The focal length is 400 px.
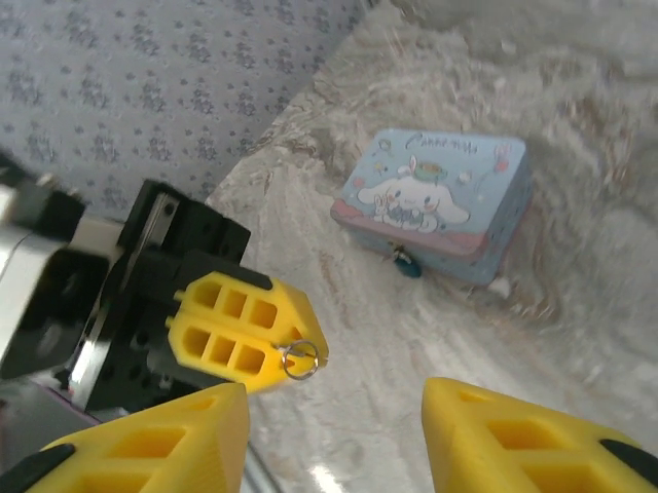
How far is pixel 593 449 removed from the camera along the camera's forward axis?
0.061m

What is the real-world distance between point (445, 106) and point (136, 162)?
20.01 inches

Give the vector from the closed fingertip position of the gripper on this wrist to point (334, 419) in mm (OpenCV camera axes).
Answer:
(3, 140, 312)

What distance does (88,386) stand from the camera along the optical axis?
153mm

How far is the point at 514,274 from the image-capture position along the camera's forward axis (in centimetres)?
38.8

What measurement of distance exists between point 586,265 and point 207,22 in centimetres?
65.8

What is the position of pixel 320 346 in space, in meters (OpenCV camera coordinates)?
(-0.005, 0.043, 0.170)

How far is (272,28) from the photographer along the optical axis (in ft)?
2.405

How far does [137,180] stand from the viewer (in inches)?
27.23

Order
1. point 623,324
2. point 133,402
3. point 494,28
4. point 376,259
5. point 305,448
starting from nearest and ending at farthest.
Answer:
point 133,402 < point 623,324 < point 305,448 < point 376,259 < point 494,28

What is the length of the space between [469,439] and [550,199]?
1.325 ft

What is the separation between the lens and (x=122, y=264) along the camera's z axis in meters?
0.170

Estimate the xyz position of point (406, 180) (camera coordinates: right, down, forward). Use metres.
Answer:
(0.078, -0.068, 0.415)

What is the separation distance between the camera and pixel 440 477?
0.082 metres

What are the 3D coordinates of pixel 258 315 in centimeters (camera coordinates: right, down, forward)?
(-3.1, 3.0, 17.2)

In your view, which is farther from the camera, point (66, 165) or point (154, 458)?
point (66, 165)

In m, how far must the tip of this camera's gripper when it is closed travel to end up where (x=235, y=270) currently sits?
0.096

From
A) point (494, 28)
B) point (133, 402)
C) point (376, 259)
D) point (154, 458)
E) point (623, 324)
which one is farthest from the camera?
point (494, 28)

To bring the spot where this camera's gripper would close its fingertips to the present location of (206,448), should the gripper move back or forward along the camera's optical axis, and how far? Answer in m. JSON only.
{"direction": "back", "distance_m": 0.027}

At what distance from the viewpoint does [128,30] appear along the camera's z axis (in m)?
0.596

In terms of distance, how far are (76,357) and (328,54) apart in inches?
31.67

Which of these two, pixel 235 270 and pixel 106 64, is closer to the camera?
pixel 235 270

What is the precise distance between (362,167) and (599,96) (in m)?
0.272

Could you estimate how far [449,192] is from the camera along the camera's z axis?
14.96 inches

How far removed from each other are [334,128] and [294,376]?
54.0 cm

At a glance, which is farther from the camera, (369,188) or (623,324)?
(369,188)

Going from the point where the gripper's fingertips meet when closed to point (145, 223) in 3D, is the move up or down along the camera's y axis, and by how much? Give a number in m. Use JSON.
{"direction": "up", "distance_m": 0.046}
